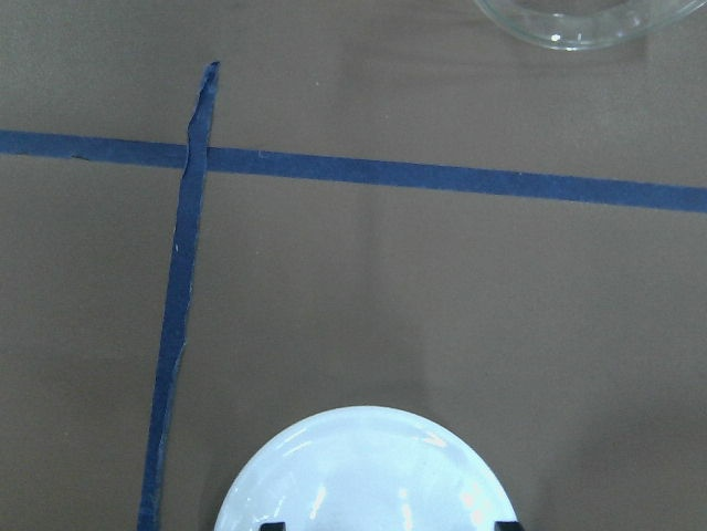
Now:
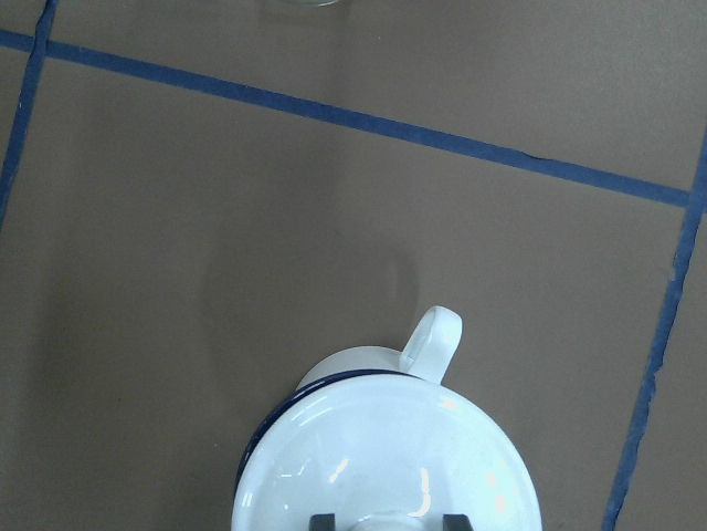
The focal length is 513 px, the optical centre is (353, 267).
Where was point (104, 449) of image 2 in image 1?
out of view
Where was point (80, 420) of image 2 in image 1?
out of view
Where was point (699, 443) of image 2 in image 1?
out of view
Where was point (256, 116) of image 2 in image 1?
[543, 214]
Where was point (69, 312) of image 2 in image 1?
out of view
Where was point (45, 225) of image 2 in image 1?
[238, 428]
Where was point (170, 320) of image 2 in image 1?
out of view
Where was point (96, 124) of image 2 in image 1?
[299, 260]
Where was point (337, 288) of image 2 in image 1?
out of view
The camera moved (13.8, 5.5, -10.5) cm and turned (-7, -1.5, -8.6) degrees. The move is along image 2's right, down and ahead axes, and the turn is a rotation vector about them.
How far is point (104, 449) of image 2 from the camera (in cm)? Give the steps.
Match in image 1: out of view, so can't triangulate
Depth by eye ~ 30.6 cm
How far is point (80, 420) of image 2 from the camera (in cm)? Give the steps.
Match in image 1: out of view, so can't triangulate
Depth by eye ~ 30.5 cm
